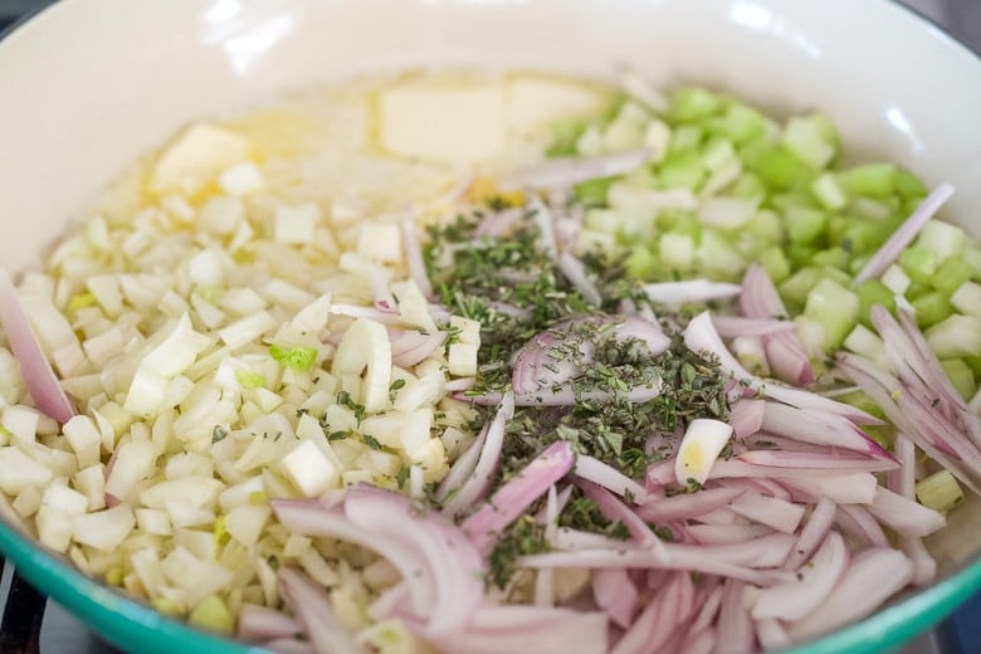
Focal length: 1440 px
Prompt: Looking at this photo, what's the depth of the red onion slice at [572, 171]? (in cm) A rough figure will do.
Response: It's about 37 centimetres away.

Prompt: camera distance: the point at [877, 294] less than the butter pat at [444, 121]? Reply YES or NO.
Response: YES

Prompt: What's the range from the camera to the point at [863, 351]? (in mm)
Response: Close to 325 millimetres.

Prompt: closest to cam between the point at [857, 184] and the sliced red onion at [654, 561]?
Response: The sliced red onion at [654, 561] is closer.

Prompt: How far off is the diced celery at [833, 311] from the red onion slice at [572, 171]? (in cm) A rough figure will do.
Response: It comes to 8 centimetres.

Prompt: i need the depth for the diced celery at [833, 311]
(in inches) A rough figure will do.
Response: I'd estimate 13 inches.

